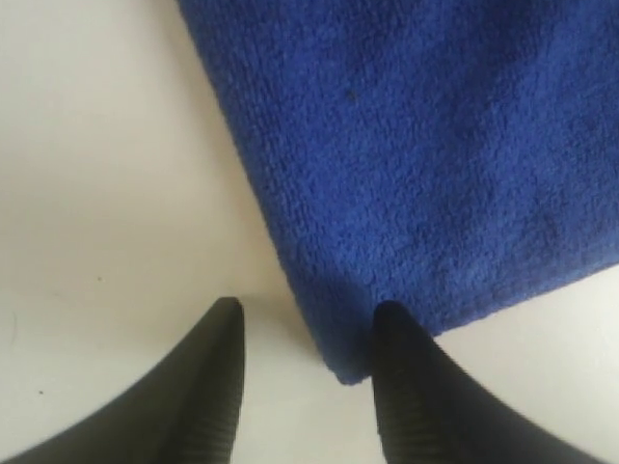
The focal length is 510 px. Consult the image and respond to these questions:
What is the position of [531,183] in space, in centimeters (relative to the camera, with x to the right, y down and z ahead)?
(5.2, -1.2, 12.1)

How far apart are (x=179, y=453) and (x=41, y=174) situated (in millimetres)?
77

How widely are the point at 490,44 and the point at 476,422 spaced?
0.079m

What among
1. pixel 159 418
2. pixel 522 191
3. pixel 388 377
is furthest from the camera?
pixel 522 191

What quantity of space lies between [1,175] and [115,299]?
37 mm

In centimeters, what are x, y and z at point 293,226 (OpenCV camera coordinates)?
(-0.4, -0.1, 11.5)

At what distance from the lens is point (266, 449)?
14.1 cm

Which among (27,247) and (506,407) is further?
(27,247)

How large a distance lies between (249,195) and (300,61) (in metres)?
0.034

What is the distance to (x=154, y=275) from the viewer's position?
12.4 centimetres

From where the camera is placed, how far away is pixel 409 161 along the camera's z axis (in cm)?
11.6

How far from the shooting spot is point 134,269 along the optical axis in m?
0.123

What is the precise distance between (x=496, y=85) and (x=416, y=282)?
0.158 ft

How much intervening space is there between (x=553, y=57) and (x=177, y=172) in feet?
0.290

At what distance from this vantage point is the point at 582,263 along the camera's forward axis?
5.01 inches

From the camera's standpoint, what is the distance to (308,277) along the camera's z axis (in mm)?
120

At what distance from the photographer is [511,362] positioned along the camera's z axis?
0.475 ft

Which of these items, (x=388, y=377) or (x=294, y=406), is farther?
(x=294, y=406)

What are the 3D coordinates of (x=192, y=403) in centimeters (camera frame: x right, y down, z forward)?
(-1.7, 2.5, 7.6)

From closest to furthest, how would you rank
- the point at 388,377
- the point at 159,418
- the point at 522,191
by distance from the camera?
the point at 159,418
the point at 388,377
the point at 522,191

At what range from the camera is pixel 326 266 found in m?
0.118

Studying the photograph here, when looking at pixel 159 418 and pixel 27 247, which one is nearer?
pixel 159 418

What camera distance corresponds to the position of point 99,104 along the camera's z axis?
0.112 metres
